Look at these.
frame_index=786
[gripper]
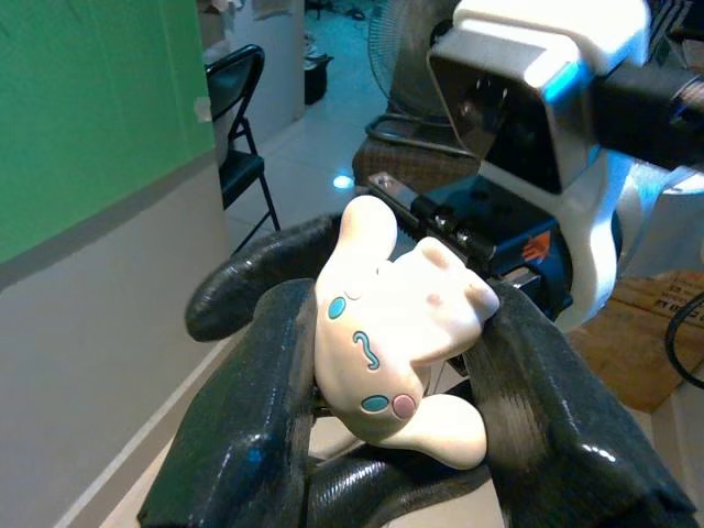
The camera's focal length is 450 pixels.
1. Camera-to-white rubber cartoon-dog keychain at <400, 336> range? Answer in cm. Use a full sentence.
From the viewpoint of this photo, the white rubber cartoon-dog keychain at <400, 336> is 8.3 cm away.
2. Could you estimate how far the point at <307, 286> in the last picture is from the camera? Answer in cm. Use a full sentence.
The depth of the point at <307, 286> in the last picture is 9.2 cm.
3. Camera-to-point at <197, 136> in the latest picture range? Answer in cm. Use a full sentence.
The point at <197, 136> in the latest picture sits 79.0 cm from the camera.
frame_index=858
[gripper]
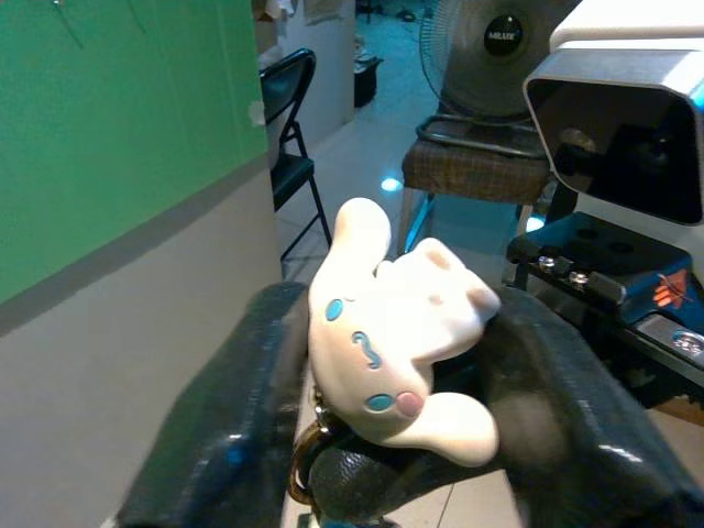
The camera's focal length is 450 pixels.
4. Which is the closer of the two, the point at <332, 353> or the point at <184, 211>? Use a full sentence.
Of the point at <332, 353> and the point at <184, 211>, the one in front from the camera's view is the point at <332, 353>.
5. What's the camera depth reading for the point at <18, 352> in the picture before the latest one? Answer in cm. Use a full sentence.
Measured from the camera, the point at <18, 352> in the picture before the latest one is 60.3 cm away.
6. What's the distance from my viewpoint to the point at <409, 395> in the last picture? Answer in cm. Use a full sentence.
Looking through the camera, the point at <409, 395> in the last picture is about 8.0 cm away.
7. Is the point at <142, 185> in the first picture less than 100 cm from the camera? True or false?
true
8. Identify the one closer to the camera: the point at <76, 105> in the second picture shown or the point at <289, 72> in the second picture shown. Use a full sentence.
The nearer to the camera, of the point at <76, 105> in the second picture shown and the point at <289, 72> in the second picture shown, is the point at <76, 105> in the second picture shown.
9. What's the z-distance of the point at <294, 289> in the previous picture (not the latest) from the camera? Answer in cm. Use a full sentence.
Relative to the camera, the point at <294, 289> in the previous picture (not the latest) sits at a depth of 8.7 cm.
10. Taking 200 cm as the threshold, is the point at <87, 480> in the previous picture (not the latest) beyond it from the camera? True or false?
false
